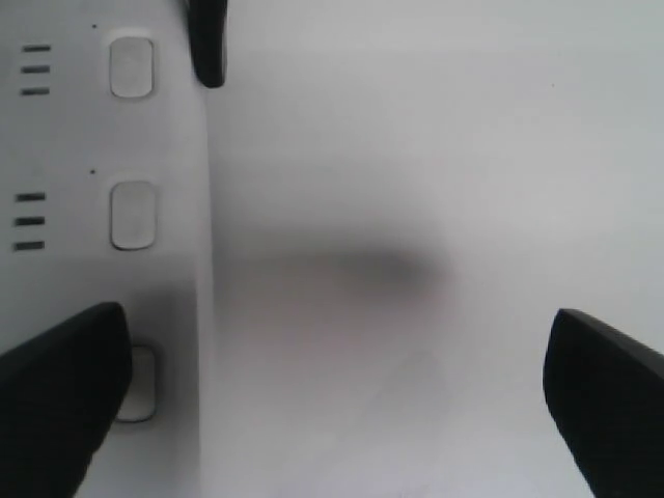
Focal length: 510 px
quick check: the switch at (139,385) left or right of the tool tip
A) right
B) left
B

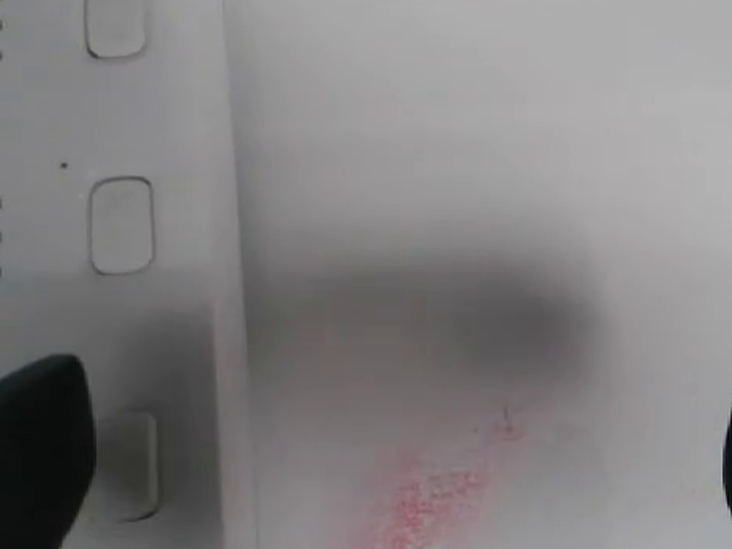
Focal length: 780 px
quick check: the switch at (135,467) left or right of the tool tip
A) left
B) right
A

